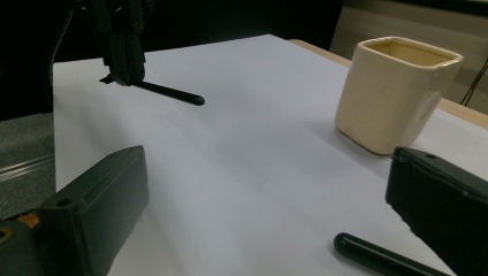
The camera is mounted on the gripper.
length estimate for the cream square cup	14 cm
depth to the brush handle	18 cm
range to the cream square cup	24 cm
